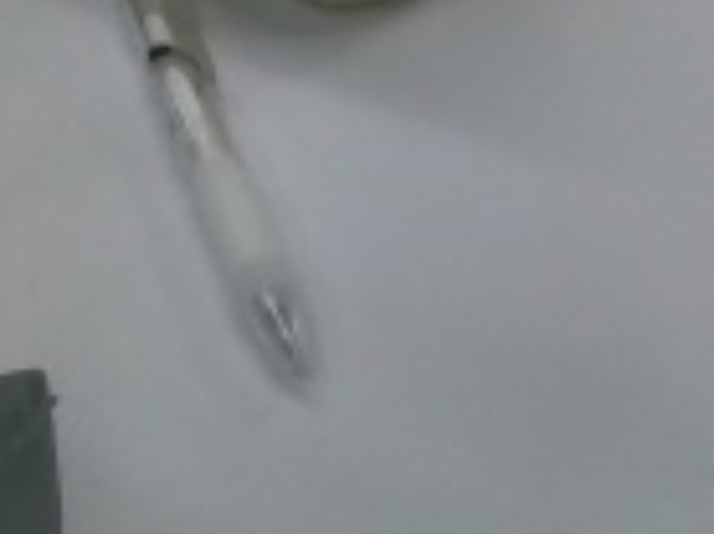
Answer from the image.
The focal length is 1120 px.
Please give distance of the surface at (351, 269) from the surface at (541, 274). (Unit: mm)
~35 mm
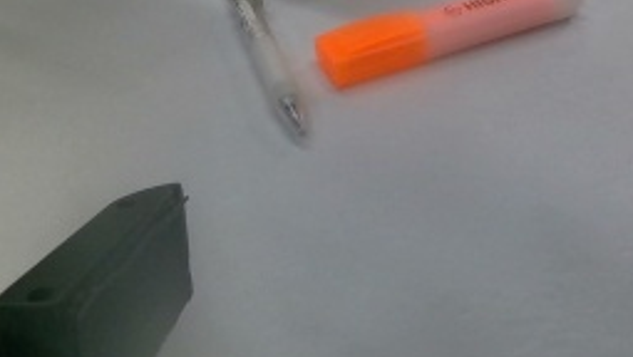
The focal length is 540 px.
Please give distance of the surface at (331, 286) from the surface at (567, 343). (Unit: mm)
~64 mm
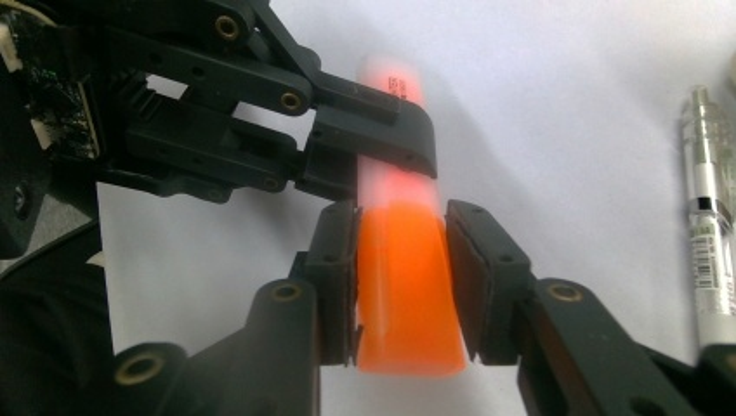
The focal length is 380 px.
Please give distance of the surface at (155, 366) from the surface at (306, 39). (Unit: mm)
~200 mm
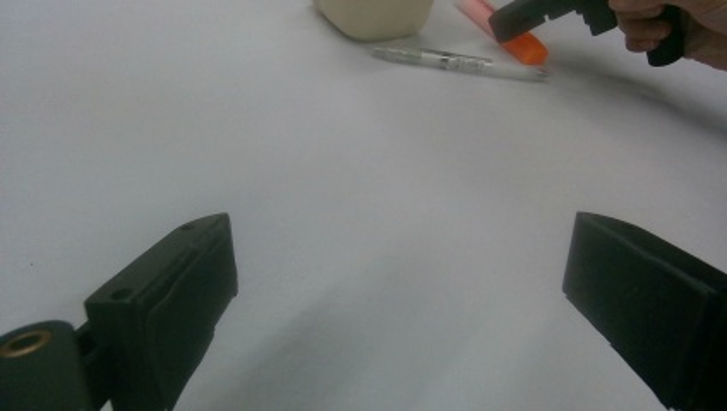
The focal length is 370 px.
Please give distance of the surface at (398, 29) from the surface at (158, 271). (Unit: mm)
~275 mm
